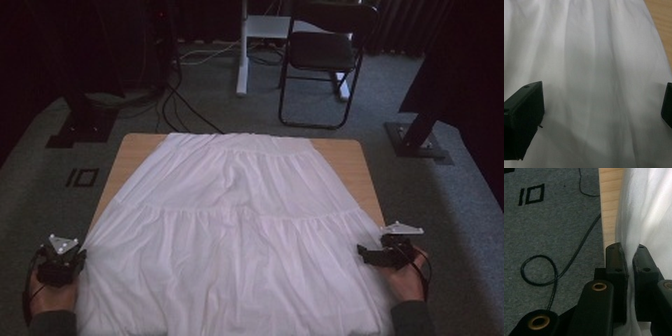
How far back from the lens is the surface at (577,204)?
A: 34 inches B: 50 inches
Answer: A
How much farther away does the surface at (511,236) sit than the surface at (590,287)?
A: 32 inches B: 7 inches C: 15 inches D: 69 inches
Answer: A
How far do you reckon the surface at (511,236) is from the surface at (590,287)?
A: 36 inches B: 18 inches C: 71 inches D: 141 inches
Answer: A
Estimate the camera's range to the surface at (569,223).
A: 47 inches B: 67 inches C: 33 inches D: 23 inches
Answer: C
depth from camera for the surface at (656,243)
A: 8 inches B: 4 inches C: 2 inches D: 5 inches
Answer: D
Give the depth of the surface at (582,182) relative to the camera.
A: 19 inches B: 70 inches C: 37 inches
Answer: C
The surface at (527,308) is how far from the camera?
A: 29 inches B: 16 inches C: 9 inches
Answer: A
